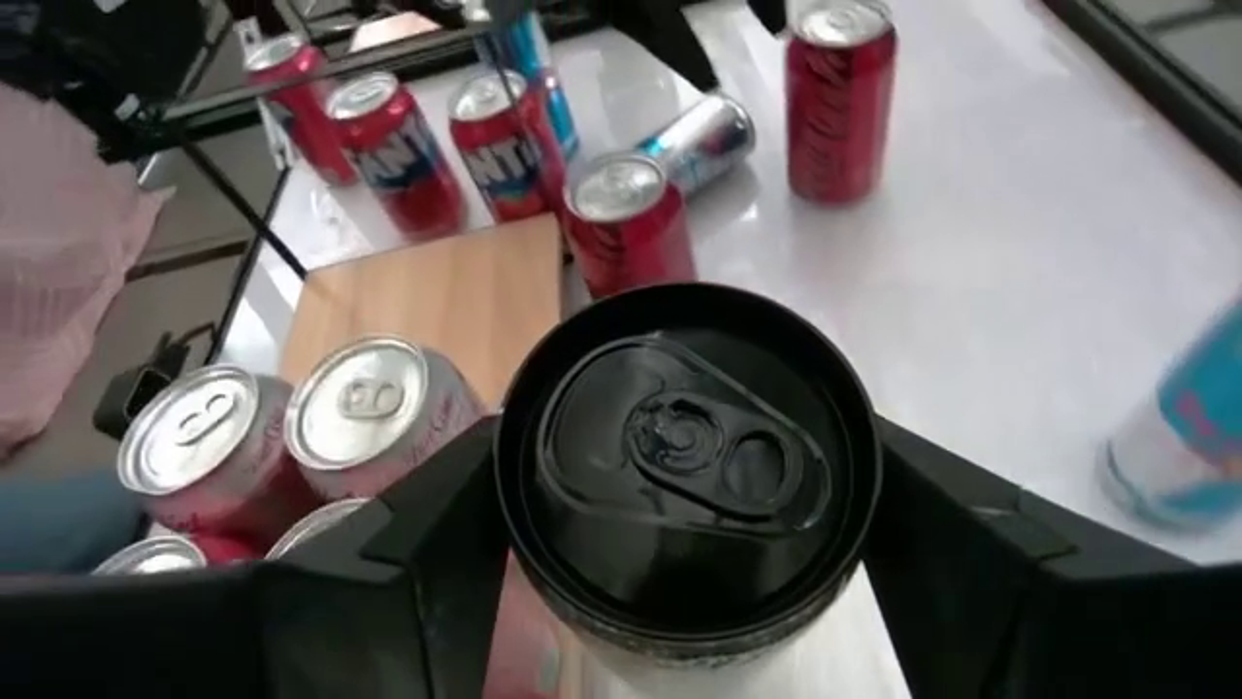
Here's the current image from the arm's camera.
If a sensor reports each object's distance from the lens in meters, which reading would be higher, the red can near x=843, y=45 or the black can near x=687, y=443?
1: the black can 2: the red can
2
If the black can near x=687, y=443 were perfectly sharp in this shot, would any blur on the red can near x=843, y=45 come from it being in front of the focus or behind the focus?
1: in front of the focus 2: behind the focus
2
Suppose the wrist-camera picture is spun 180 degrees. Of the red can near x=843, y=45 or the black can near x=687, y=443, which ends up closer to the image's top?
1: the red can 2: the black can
2
